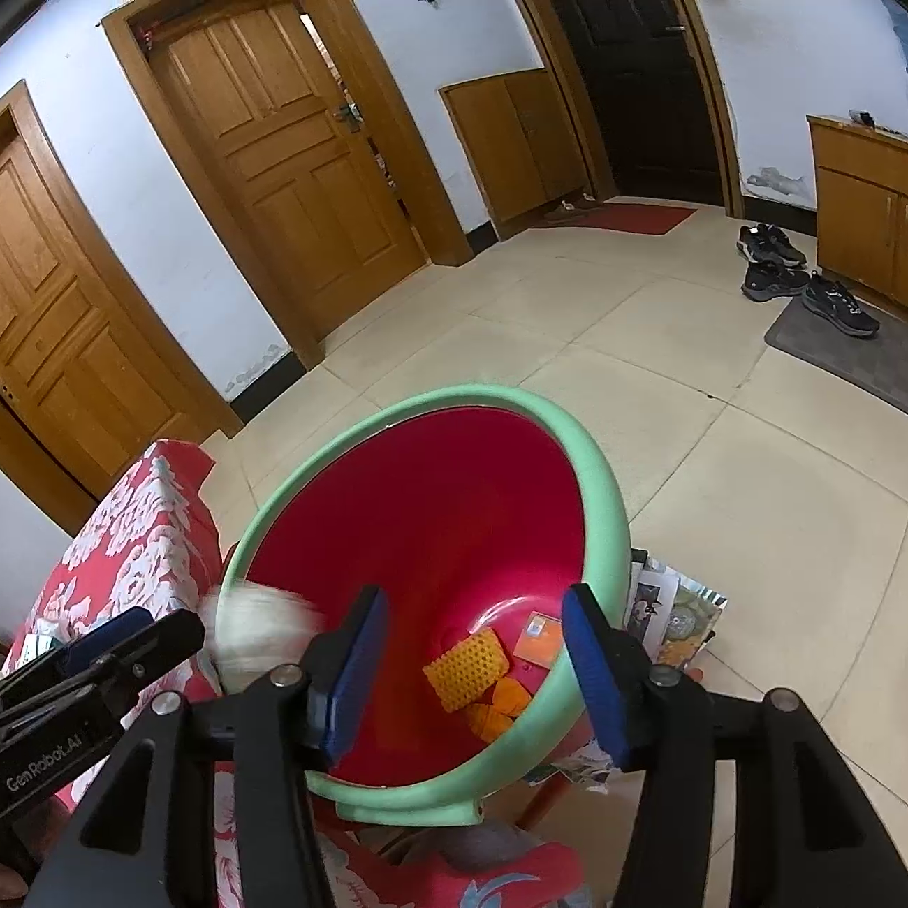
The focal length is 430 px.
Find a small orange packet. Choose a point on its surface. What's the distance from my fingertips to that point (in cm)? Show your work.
Where the fingertips would meet: at (475, 604), depth ≈ 12.9 cm
Small orange packet: at (541, 640), depth ≈ 34.8 cm
Ahead = object depth - fingertip depth = 34.8 - 12.9 = 21.9 cm
Right of the fingertips ≈ 5.8 cm
Down from the fingertips ≈ 9.5 cm
Total distance = sqrt(ahead^2 + right^2 + down^2) = sqrt(21.9^2 + 5.8^2 + 9.5^2) = 24.6 cm
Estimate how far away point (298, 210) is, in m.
1.532
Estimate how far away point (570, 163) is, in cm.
186.6
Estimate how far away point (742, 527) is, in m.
0.654
